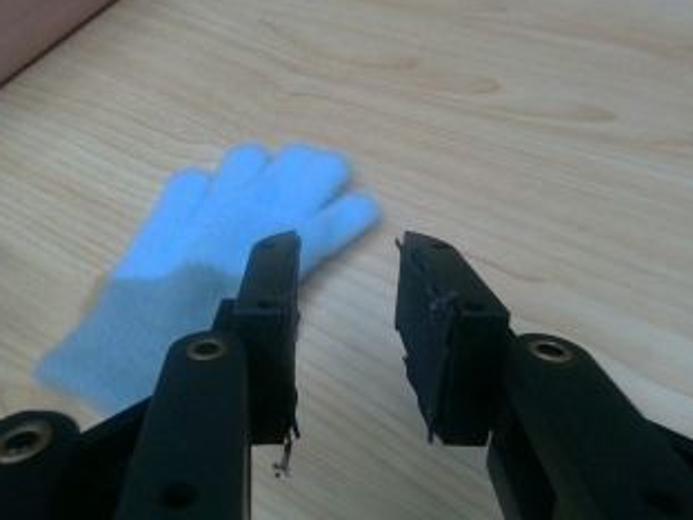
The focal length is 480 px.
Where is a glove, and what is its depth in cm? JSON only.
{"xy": [209, 263], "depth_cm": 17.0}
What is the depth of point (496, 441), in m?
0.073
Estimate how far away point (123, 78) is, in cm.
26.2
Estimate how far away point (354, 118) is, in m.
0.225
